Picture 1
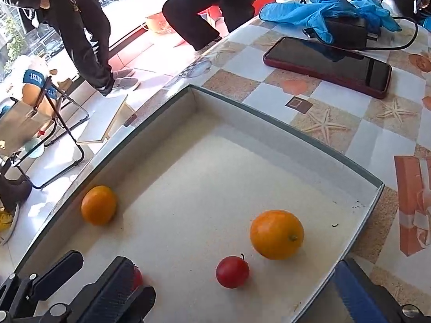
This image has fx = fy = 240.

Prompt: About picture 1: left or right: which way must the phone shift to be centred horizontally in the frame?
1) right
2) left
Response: 2) left

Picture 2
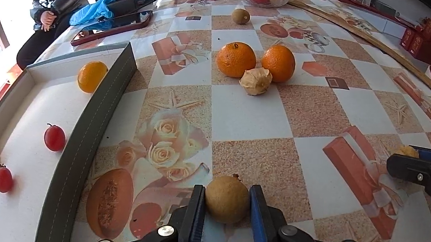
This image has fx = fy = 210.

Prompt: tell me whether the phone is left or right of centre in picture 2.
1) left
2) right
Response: 1) left

